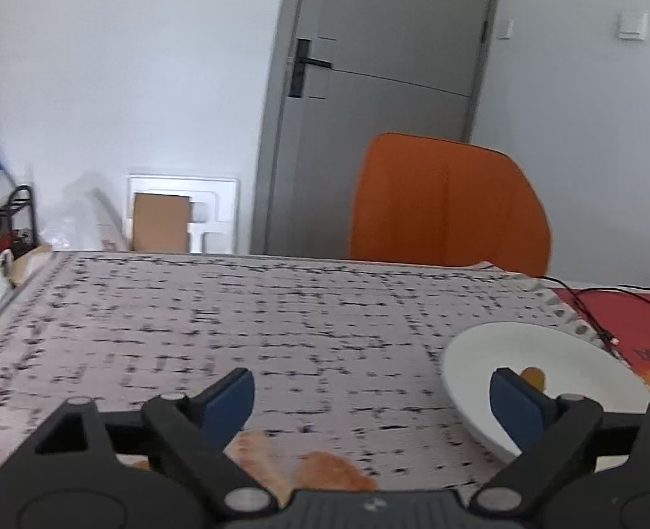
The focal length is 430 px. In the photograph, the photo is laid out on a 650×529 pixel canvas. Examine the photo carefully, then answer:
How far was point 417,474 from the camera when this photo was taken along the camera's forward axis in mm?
258

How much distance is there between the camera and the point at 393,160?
2.591ft

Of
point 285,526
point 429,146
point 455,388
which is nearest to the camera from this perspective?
point 285,526

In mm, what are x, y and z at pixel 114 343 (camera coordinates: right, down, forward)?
(-187, 68, 341)

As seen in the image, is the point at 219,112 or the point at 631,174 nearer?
the point at 631,174

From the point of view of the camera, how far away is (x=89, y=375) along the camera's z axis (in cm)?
29.8

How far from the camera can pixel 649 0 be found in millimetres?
739

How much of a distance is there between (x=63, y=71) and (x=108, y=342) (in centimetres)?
160.8

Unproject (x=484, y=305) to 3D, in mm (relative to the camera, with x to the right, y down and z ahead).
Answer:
(191, 50, 492)

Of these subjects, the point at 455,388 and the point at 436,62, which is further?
the point at 436,62

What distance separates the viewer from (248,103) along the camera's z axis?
1574 millimetres

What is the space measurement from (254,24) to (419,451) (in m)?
1.607

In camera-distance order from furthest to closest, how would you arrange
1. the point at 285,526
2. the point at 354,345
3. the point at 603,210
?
the point at 603,210 > the point at 354,345 > the point at 285,526

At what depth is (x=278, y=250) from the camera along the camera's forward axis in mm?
1823

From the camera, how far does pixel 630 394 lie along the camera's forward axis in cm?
30.4

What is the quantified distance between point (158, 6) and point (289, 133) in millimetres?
764

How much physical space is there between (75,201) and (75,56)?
23.30 inches

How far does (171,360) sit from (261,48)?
1475 millimetres

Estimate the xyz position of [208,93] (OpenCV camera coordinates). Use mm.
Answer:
(-464, -658, 1534)

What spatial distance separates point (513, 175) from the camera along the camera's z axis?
0.873 metres

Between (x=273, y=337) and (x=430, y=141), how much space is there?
0.630m

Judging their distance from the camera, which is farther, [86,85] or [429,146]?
[86,85]

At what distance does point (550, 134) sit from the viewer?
1.234m
